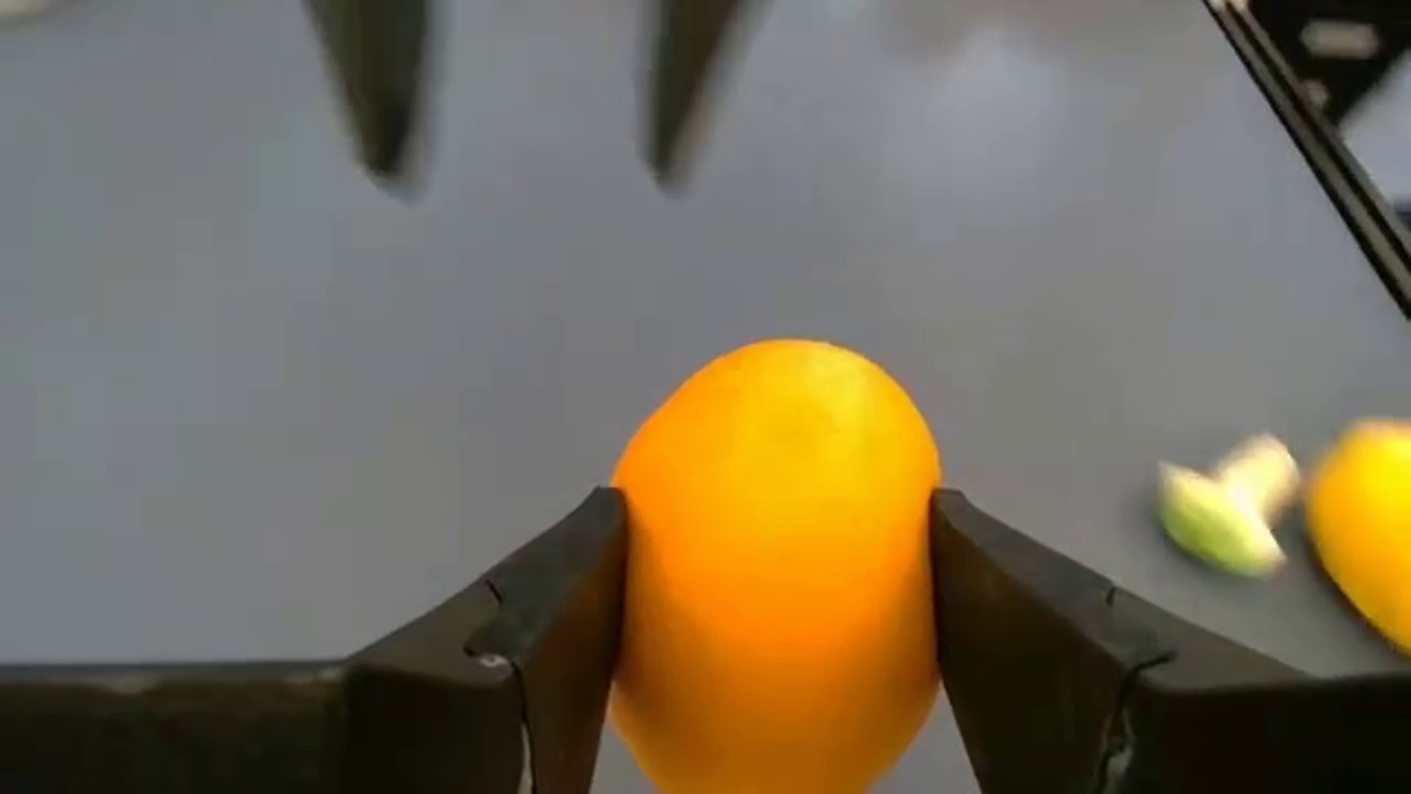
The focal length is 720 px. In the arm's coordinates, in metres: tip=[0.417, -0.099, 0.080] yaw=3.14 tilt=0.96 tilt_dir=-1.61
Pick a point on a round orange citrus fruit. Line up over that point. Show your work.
Round orange citrus fruit: pixel (777, 550)
Going straight down, the gripper lands at: (777, 529)
Gap right in the image: about -0.003 m
Gap up in the image: about -0.013 m
Image right, in the arm's axes = (cos(yaw), sin(yaw)) = (cos(3.14), sin(3.14)) = (-1.000, 0.002)
Image up, in the arm's axes = (-sin(yaw), cos(yaw)) = (-0.002, -1.000)
Move = gap right * image right + gap up * image up = -0.003 * (-1.000, 0.002) + (-0.013) * (-0.002, -1.000) = (0.003, 0.013) m
Target = tip + move = (0.417, -0.099) + (0.003, 0.013) = (0.420, -0.086) m
Length of the move = sqrt(0.003^2 + 0.013^2) = 0.013 m
Lined up before moving (within 0.02 m)? 0.013 < 0.02, so yes
